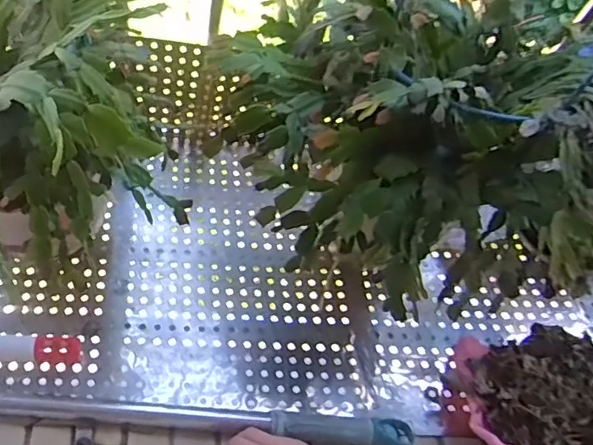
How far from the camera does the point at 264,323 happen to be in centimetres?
65.3

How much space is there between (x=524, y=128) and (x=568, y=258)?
4.97 inches

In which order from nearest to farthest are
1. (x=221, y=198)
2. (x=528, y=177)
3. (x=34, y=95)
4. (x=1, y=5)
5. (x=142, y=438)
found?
1. (x=34, y=95)
2. (x=1, y=5)
3. (x=142, y=438)
4. (x=528, y=177)
5. (x=221, y=198)

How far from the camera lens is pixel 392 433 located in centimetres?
59.8

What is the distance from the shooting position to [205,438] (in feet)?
1.783

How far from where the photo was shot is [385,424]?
1.973 ft

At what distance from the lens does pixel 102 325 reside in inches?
23.56

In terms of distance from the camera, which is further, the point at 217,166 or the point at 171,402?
the point at 217,166

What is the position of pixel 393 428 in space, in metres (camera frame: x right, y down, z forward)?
(0.101, 0.225, 0.603)

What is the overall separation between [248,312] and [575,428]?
35.7 centimetres

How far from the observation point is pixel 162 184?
0.736 metres

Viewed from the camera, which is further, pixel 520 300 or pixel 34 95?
pixel 520 300

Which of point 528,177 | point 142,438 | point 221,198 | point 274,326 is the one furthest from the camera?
point 221,198

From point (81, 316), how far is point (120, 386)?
0.101 metres

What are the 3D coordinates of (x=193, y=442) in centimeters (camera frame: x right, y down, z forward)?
(-10.8, 23.2, 54.1)

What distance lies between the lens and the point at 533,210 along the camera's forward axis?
1.791 feet

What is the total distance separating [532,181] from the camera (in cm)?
59.4

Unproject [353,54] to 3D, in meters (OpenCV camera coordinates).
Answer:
(0.043, -0.139, 0.484)

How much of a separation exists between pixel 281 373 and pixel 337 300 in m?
0.129

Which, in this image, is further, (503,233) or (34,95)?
(503,233)

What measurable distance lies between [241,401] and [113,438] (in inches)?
5.72

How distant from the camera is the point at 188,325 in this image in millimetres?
629

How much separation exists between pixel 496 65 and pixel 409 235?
223 mm
